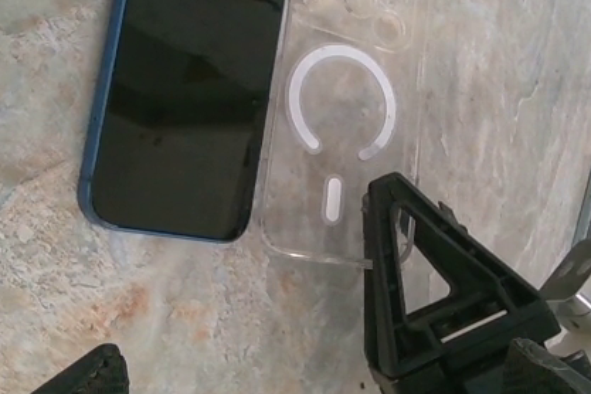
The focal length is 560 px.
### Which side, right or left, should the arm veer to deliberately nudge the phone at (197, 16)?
Left.

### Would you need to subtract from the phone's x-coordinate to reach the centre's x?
No.

